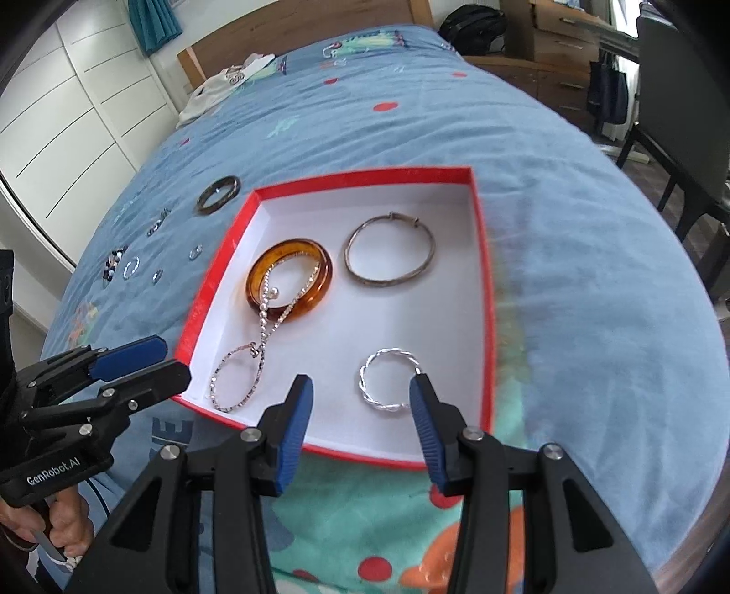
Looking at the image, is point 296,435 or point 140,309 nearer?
point 296,435

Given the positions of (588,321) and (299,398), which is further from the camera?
(588,321)

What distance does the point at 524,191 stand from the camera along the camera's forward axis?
20.0cm

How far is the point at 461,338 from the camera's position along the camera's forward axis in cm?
16.3

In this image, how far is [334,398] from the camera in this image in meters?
0.168

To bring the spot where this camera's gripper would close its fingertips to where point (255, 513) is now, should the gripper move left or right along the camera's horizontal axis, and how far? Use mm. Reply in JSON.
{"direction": "left", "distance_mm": 26}

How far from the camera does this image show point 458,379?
15.2 cm

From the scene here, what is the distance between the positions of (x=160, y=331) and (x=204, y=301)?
0.095 m

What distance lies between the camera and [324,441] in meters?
0.155

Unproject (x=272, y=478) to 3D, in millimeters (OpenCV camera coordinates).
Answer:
(-24, 46, 63)

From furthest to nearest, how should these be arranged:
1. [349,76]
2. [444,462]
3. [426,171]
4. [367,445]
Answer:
[349,76], [426,171], [367,445], [444,462]

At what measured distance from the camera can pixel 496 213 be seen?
19.7 cm

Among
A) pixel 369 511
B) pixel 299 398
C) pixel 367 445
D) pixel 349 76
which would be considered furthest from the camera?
pixel 349 76

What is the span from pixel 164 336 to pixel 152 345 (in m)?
0.104

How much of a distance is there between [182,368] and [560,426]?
0.672 feet

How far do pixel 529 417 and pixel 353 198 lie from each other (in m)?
0.215

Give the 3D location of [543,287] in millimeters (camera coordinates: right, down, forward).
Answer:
(120, -13, 157)

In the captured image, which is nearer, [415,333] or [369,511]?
[369,511]

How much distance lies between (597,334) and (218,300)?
11.09 inches

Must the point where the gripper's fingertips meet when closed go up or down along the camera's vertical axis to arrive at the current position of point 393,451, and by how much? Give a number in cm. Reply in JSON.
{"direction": "down", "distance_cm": 4.4}

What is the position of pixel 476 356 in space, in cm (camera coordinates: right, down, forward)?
(6.8, 2.9, 15.4)

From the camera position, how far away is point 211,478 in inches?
2.41

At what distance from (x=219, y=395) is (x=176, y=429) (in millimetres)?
55

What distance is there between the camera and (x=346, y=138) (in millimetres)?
333

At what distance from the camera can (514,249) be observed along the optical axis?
176 millimetres

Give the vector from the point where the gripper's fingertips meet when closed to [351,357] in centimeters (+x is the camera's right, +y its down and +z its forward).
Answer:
(-0.7, -0.5, 5.0)

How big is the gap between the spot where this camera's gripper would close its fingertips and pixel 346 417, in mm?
44
